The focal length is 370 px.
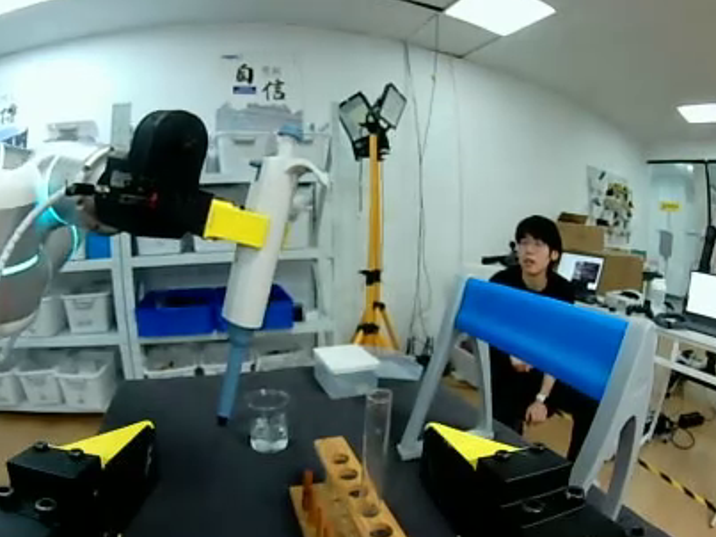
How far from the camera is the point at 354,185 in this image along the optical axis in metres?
2.622

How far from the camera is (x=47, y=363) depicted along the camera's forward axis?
1.610m

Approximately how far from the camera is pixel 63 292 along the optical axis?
186.2cm

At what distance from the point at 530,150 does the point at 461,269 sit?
1485 millimetres

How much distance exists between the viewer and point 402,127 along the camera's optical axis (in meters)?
2.755

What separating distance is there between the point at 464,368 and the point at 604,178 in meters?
3.208

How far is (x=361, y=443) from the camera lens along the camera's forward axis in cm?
54.2

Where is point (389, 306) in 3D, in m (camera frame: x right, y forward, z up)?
(0.243, 2.810, -0.282)

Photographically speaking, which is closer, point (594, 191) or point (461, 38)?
point (461, 38)

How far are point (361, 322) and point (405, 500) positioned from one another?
5.632ft

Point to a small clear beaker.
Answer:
(267,422)

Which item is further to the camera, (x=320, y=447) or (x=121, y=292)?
(x=121, y=292)

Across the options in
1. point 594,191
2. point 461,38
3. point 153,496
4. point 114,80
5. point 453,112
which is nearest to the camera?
point 153,496

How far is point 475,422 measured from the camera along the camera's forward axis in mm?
606

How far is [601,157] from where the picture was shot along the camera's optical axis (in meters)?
3.825

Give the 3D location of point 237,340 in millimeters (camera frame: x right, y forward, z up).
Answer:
(-86, 254, -51)

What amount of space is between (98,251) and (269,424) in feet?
5.603

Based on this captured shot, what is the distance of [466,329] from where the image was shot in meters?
0.464
